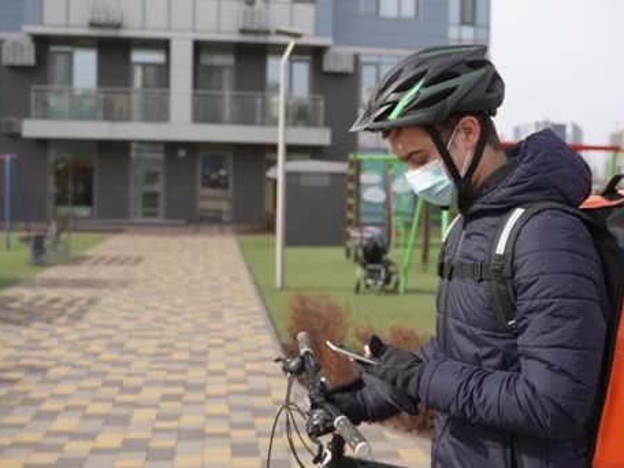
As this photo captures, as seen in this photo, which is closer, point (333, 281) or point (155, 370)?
point (155, 370)

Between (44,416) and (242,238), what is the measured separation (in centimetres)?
2328

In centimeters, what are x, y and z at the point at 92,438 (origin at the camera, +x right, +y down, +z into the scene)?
(-144, 134, 596)

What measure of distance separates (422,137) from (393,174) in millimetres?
20302

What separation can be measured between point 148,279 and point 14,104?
66.0 ft

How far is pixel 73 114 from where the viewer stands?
32784 millimetres

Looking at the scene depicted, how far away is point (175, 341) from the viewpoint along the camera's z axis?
9830 millimetres

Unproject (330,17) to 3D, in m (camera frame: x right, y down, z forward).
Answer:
(0.69, -8.04, 33.52)

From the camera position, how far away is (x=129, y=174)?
34404 millimetres

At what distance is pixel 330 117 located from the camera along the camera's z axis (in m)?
34.8

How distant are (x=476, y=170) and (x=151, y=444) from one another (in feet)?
14.2

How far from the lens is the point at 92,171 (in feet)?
113

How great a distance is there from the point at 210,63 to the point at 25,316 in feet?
79.4

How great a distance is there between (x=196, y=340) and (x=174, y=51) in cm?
2477

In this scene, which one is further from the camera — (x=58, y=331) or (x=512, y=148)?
(x=58, y=331)

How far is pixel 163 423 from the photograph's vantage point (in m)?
6.34

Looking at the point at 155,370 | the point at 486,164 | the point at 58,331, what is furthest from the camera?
the point at 58,331

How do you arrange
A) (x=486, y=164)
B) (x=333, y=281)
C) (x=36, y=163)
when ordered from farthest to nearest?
(x=36, y=163) > (x=333, y=281) > (x=486, y=164)

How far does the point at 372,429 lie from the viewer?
20.4 ft

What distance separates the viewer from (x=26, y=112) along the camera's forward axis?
34015 mm

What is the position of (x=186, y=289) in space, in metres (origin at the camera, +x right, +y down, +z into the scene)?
(-2.07, 0.91, 14.98)

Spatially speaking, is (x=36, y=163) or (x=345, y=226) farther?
(x=36, y=163)

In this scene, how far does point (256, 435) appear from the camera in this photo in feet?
19.9
